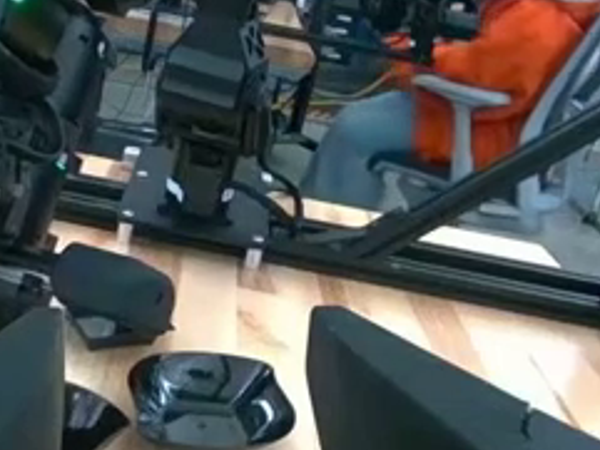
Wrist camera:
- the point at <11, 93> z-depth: 319 millimeters
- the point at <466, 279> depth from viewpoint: 704 millimeters
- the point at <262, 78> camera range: 634 millimeters
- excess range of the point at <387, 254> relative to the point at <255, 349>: 156 millimeters
